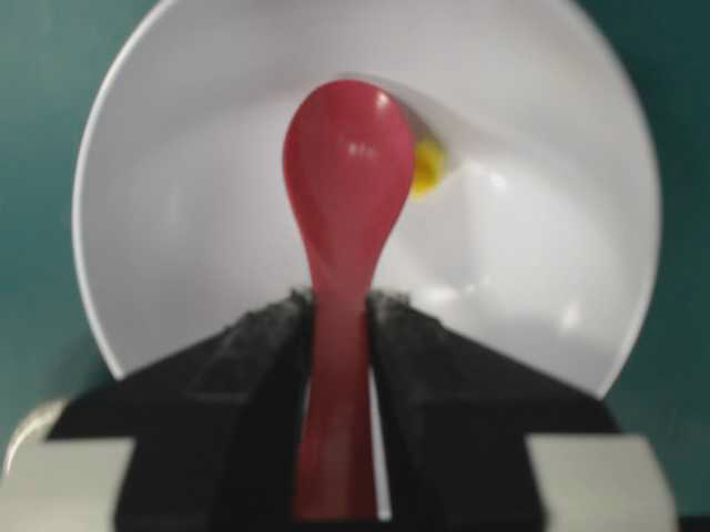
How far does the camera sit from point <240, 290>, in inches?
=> It's 9.6 in away.
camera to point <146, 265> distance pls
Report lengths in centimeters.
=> About 22.1 cm.
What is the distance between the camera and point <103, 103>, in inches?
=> 7.7 in.
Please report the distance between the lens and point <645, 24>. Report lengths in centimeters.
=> Its depth is about 23.4 cm.
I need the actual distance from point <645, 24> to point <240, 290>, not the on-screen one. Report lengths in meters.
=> They're about 0.159 m apart.
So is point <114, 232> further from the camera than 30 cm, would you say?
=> no
